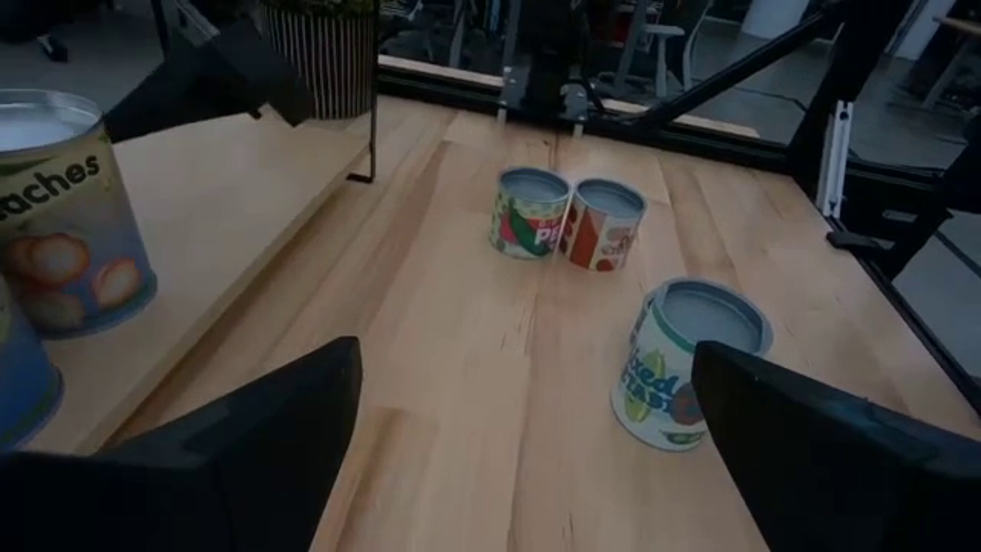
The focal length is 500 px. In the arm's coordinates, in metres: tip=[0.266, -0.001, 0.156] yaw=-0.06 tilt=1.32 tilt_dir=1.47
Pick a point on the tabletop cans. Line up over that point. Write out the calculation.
Tabletop cans: pixel (574, 220)
Where the gripper would land: below the picture
Gap right in the picture ≈ 0.075 m
Gap up in the picture ≈ 0.300 m
Picture right, in the arm's axes = (cos(yaw), sin(yaw)) = (cos(-0.06), sin(-0.06)) = (0.998, -0.060)
Picture up, in the arm's axes = (-sin(yaw), cos(yaw)) = (0.060, 0.998)
Move = gap right · picture right + gap up · picture up = 0.075 · (0.998, -0.060) + 0.300 · (0.060, 0.998) = (0.093, 0.295) m
Target = tip + move = (0.266, -0.001) + (0.093, 0.295) = (0.359, 0.294) m
Length of the move = √(0.093² + 0.295²) = 0.309 m
Lined up to begin with (within 0.02 m)? 0.309 ≥ 0.02, so no
